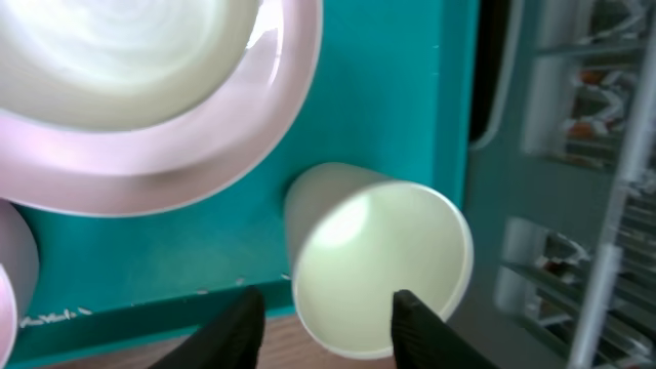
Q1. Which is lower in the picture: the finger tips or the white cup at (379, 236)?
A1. the finger tips

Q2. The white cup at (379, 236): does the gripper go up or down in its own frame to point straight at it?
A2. down

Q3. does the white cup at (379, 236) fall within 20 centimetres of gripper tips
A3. yes

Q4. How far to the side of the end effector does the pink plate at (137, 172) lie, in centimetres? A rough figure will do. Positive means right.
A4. -10

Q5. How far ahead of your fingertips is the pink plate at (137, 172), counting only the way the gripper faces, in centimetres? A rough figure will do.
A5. 8

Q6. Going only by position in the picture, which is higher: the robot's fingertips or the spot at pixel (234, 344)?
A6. the robot's fingertips

